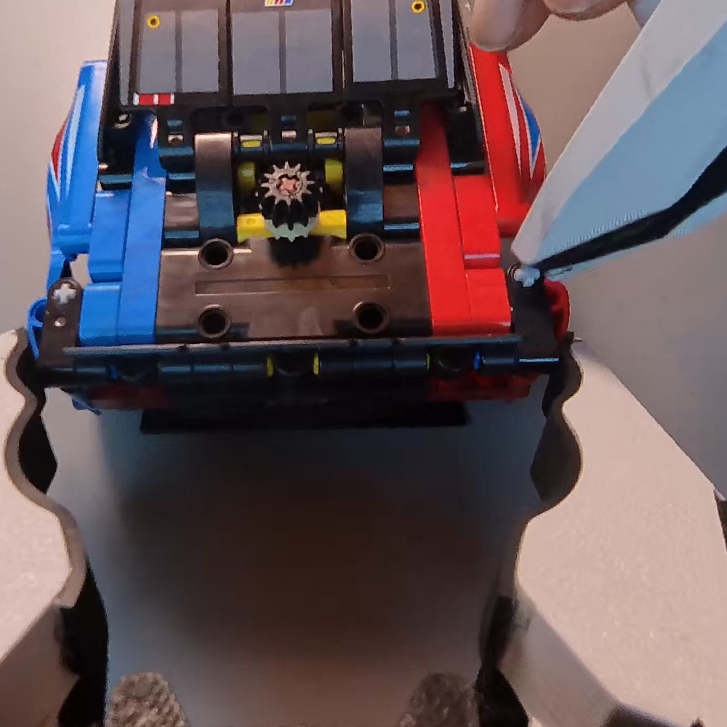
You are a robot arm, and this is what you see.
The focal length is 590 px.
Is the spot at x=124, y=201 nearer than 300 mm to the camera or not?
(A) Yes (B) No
(A) Yes

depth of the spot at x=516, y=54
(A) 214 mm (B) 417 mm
(A) 214 mm

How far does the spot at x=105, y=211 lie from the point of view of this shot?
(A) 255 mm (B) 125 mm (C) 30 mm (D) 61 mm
(B) 125 mm

